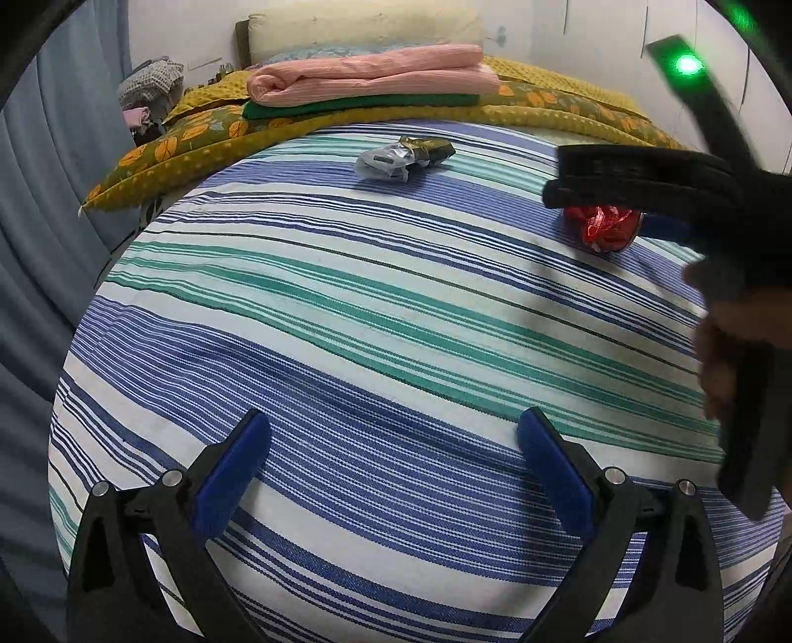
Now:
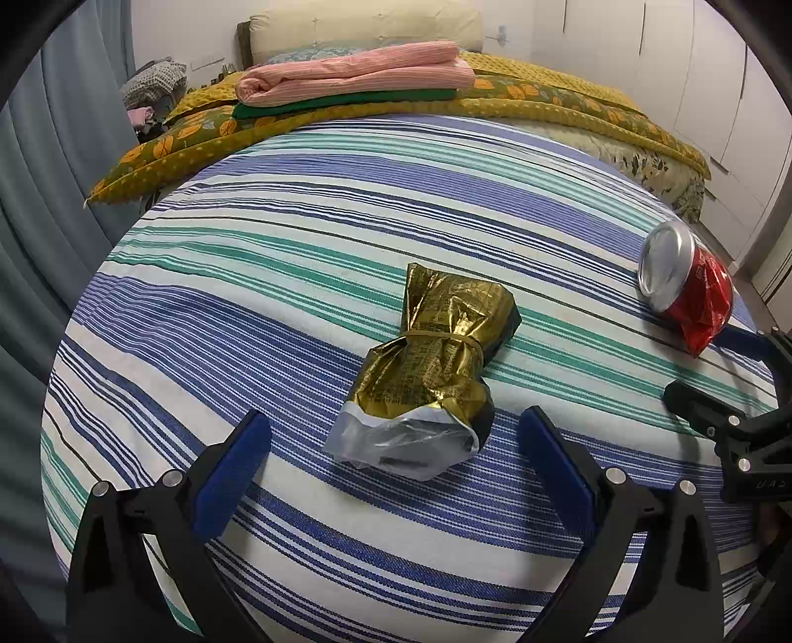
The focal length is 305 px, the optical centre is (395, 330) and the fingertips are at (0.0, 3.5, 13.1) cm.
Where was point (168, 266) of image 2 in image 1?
[183, 296]
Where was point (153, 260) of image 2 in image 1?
[163, 286]
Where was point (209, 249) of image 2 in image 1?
[232, 276]
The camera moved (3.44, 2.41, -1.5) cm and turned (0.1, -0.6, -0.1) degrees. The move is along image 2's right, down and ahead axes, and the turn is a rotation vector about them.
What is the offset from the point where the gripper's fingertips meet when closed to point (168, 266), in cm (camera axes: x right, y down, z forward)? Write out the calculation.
In image 1: (183, 296)
Lens distortion: too large to triangulate
Depth ~ 17.3 cm
Right of the camera ~ -16.7 cm
Down from the camera ~ -4.7 cm
From the fingertips = (right, down, depth) - fingertips = (-16.7, -4.7, 17.3) - (0.0, 3.5, 13.1) = (-16.7, -8.2, 4.2) cm
Between the fingers? no
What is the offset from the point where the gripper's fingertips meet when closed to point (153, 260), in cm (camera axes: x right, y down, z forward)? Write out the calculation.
In image 1: (163, 286)
Lens distortion: too large to triangulate
Depth ~ 17.8 cm
Right of the camera ~ -19.1 cm
Down from the camera ~ -5.5 cm
From the fingertips = (right, down, depth) - fingertips = (-19.1, -5.5, 17.8) - (0.0, 3.5, 13.1) = (-19.1, -9.0, 4.7) cm
Between the fingers? no
